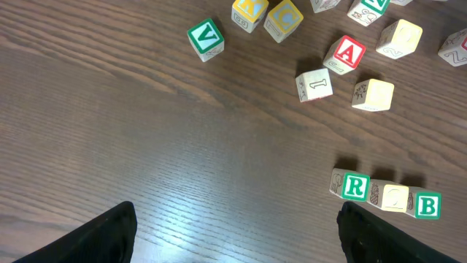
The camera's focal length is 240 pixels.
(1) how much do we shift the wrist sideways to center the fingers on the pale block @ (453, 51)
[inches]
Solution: The lateral shift required before the jaws line up with the pale block @ (453, 51) is 10.3 inches right.
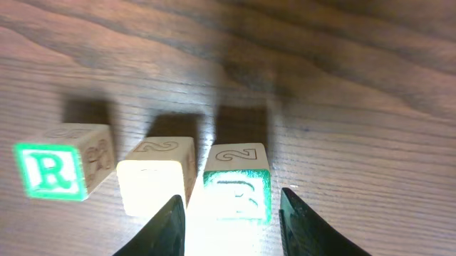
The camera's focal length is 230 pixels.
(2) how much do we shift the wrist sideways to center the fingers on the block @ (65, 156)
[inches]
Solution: The lateral shift required before the jaws line up with the block @ (65, 156) is 2.9 inches left.
